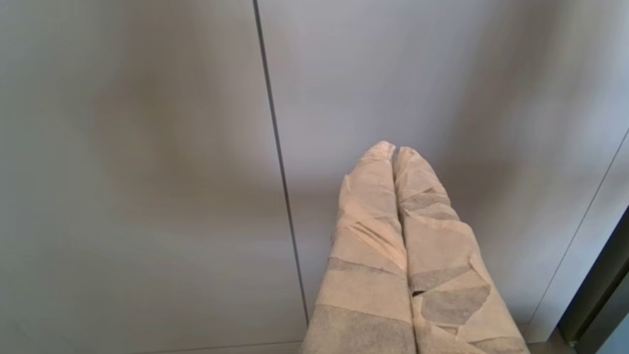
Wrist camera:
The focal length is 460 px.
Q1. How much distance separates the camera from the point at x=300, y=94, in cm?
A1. 50.7cm

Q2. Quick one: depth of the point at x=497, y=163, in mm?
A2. 600mm

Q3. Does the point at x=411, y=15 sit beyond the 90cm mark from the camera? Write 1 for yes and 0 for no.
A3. 0

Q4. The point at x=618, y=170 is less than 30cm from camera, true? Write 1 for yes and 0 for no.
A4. 0

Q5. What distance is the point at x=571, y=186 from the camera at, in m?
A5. 0.643m

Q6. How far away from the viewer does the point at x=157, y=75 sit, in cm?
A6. 48.2cm

